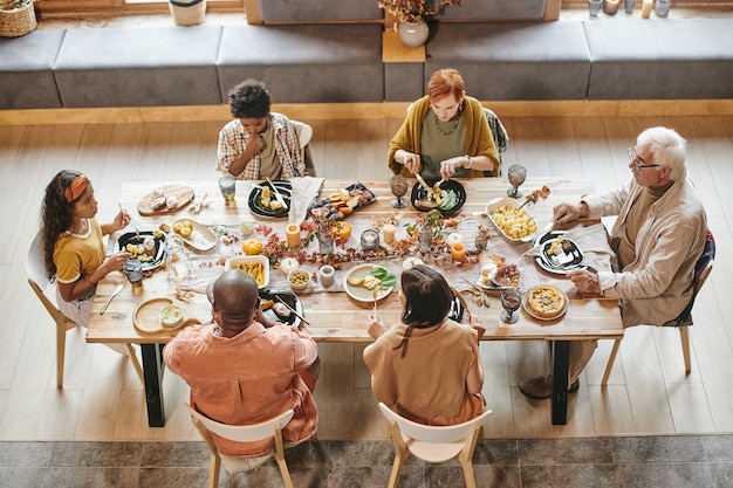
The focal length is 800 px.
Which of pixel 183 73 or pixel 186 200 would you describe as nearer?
pixel 186 200

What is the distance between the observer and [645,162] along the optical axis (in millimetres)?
3400

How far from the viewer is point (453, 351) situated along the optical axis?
291cm

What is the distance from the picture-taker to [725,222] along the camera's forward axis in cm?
479

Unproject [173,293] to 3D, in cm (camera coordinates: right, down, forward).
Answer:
(-84, 21, 348)

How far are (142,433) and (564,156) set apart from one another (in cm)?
320

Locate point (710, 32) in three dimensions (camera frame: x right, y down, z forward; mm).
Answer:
(2347, -1447, 5453)

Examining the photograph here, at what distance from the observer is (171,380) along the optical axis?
13.2 feet

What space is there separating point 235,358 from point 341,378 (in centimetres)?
117

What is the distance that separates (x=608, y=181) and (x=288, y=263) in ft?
8.27

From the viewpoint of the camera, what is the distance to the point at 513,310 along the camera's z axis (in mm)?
3268

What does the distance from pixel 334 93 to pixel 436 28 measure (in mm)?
835

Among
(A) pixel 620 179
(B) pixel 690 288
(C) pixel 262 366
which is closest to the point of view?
(C) pixel 262 366

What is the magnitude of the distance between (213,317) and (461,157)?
65.6 inches

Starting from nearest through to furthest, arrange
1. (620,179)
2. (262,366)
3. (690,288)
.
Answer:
(262,366)
(690,288)
(620,179)

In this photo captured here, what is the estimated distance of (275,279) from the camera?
3.53 m

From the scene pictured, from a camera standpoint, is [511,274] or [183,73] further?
[183,73]

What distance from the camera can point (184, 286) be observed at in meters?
3.50

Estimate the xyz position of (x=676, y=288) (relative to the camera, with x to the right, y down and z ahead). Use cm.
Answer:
(136, 20, 351)

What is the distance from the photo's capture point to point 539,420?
3.83m

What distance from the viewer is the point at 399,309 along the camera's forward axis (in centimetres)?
340

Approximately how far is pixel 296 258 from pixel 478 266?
32.0 inches

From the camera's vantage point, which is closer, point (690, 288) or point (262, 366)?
point (262, 366)
